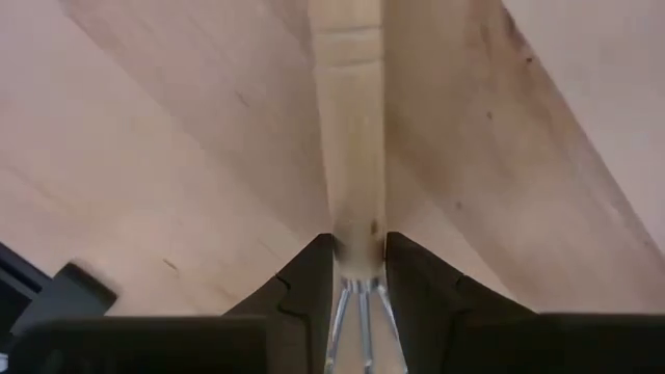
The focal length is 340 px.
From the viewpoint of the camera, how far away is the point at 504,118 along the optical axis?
9.8 cm

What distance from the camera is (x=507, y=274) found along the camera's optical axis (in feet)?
0.399

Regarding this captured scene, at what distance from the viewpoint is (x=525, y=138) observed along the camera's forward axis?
0.327 ft

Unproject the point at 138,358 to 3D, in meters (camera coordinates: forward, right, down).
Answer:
(0.036, -0.021, 0.019)

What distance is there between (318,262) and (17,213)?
0.137 metres

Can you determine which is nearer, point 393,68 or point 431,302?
point 431,302

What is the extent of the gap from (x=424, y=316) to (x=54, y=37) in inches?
5.20

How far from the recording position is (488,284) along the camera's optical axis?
12.4 centimetres

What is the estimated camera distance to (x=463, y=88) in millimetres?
95

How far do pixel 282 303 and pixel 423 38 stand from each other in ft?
0.251

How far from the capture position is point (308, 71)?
98 millimetres

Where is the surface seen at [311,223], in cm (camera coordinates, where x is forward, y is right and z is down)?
(12.2, -0.7, 1.2)

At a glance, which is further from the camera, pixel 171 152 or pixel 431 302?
pixel 171 152

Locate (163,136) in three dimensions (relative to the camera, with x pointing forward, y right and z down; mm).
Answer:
(113, -56, -18)

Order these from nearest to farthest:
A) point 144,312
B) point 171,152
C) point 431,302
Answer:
point 431,302 < point 171,152 < point 144,312

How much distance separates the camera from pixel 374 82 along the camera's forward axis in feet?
0.272

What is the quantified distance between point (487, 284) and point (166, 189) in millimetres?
123

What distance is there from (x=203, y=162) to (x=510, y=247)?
110 mm

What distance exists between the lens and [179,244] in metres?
0.134

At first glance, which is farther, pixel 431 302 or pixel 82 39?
pixel 82 39

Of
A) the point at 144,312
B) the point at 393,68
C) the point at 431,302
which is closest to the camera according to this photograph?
the point at 431,302

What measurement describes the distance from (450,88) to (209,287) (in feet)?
0.392

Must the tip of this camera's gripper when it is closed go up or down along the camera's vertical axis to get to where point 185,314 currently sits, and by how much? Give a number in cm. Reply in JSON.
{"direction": "down", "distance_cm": 3.9}

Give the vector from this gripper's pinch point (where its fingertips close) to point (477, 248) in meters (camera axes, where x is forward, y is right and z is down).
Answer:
(0.009, 0.042, 0.002)

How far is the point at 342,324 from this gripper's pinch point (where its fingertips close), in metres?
0.042

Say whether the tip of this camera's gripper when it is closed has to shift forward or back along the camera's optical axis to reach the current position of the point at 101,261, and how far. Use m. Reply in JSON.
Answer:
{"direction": "forward", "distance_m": 0.034}

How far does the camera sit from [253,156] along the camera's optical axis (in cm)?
11.3
